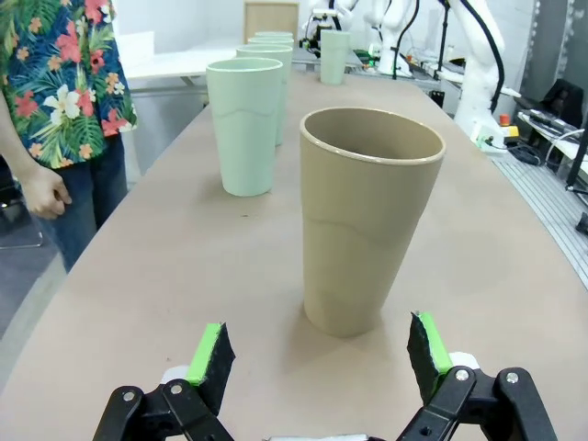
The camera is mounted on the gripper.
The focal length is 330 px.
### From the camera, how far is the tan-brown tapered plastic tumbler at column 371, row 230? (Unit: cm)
roughly 17.5 cm

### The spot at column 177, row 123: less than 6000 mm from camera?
yes

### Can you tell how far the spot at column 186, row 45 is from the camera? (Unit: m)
roughly 2.569 m

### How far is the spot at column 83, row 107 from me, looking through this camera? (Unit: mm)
roughly 518 mm

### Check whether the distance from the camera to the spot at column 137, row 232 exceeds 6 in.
yes

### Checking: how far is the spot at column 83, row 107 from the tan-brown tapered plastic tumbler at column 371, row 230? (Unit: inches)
roughly 24.1 in

